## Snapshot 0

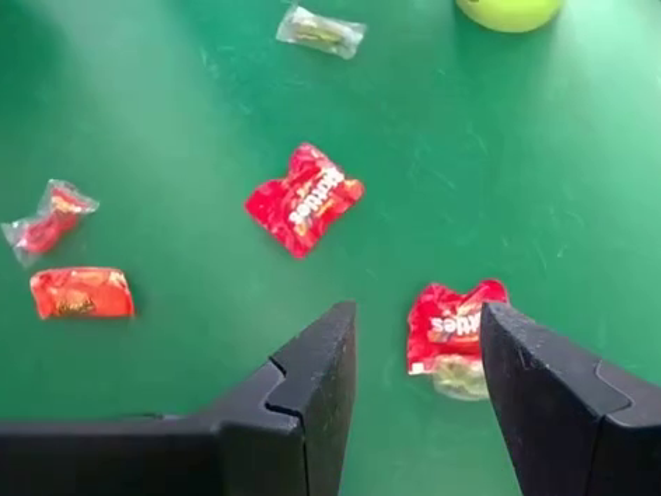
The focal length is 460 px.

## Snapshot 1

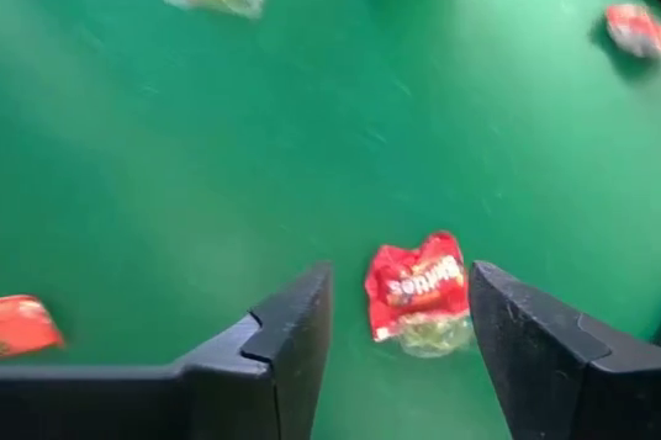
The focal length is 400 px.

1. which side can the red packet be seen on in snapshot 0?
left
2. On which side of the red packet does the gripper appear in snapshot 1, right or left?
right
